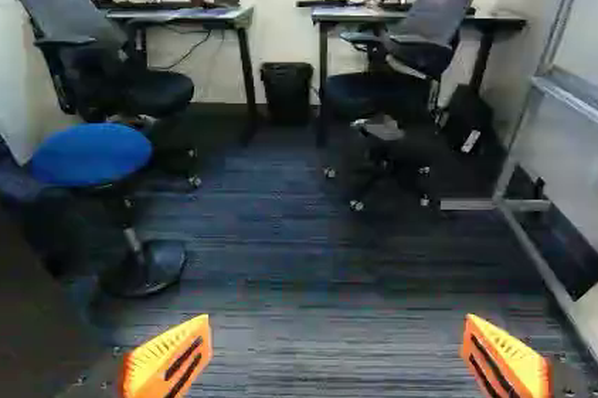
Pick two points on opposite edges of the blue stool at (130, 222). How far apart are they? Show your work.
Actual size ~ 59.3 cm
Endpoints: (71, 128), (170, 285)
Size in the image = sqrt((170 - 71)**2 + (285 - 128)**2) = 186 px
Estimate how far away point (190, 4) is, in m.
2.230
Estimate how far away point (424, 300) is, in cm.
129.2
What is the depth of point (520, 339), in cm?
116.5
